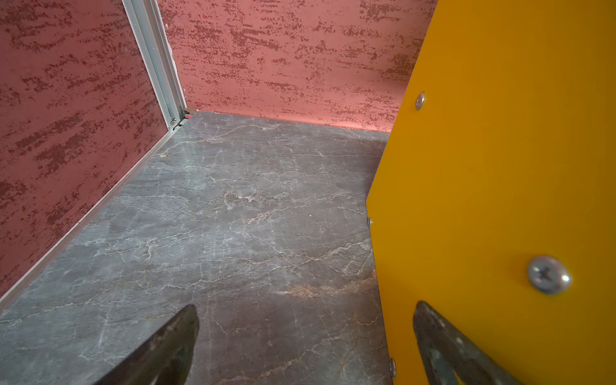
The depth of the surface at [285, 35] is 0.355 meters.
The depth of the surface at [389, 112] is 0.425 meters.
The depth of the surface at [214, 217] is 0.246 meters.
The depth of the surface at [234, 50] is 0.375 meters.
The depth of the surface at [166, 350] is 0.075 meters.
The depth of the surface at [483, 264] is 0.090 meters.
